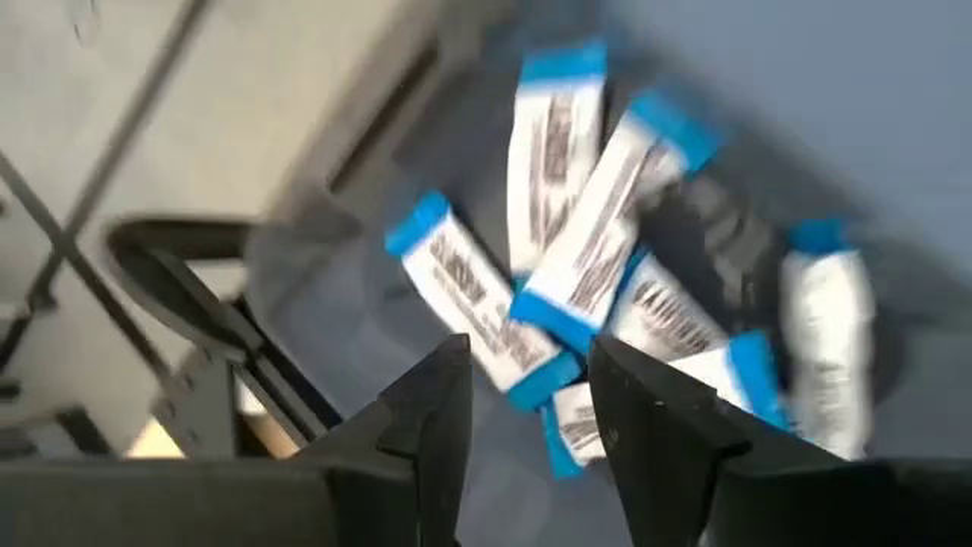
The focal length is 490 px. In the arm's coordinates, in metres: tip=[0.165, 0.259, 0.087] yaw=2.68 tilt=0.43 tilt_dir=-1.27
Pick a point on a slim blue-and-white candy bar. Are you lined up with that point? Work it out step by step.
Slim blue-and-white candy bar: pixel (463, 287)
Where the gripper would land: (575, 328)
Offset right in the image ≈ -0.046 m
Offset up in the image ≈ 0.013 m
Image right, in the arm's axes = (cos(yaw), sin(yaw)) = (cos(2.68), sin(2.68)) = (-0.895, 0.445)
Image up, in the arm's axes = (-sin(yaw), cos(yaw)) = (-0.445, -0.895)
Move = offset right · image right + offset up · image up = -0.046 · (-0.895, 0.445) + 0.013 · (-0.445, -0.895) = (0.035, -0.032) m
Target = tip + move = (0.165, 0.259) + (0.035, -0.032) = (0.200, 0.227) m
Distance to move = √(0.035² + (-0.032)²) = 0.047 m
Lined up (within 0.02 m)? 0.047 ≥ 0.02, so no
